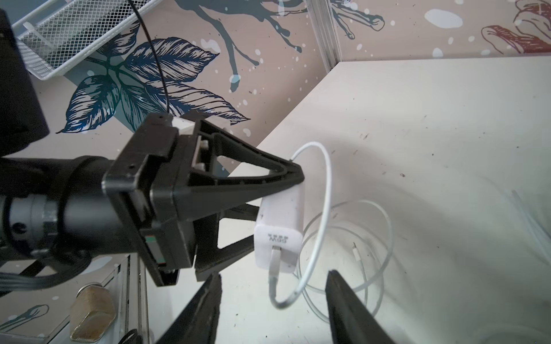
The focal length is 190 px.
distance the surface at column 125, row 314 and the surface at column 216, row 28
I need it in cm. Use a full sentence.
The surface at column 216, row 28 lies at a distance from the surface at column 125, row 314 of about 58.4 cm.
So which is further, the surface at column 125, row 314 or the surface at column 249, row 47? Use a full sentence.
Between the surface at column 249, row 47 and the surface at column 125, row 314, the one that lies farther from the camera is the surface at column 249, row 47.
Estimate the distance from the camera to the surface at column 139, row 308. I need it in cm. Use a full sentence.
Along the camera's viewing axis, the surface at column 139, row 308 is 36.8 cm out.
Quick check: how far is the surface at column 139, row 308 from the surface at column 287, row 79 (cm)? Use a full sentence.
From the surface at column 139, row 308 to the surface at column 287, row 79 it is 61.0 cm.
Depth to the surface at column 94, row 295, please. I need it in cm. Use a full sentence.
The depth of the surface at column 94, row 295 is 38.8 cm.
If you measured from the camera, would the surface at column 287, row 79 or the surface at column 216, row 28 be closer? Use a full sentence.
Measured from the camera, the closer of the surface at column 287, row 79 and the surface at column 216, row 28 is the surface at column 216, row 28.
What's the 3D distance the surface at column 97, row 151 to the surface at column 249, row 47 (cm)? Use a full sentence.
distance from the surface at column 97, row 151 to the surface at column 249, row 47 is roughly 39.8 cm
